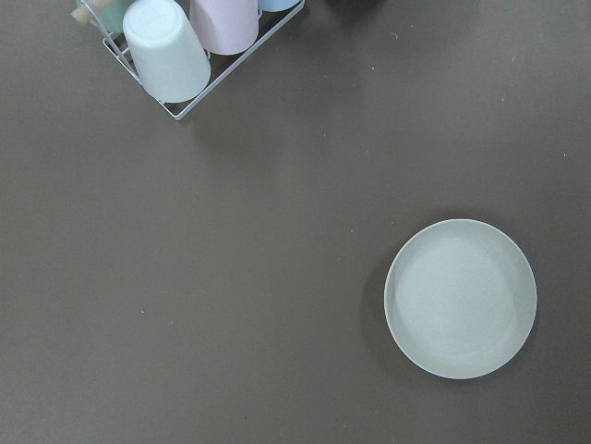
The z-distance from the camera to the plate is 0.559 m.
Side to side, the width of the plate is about 0.202 m.
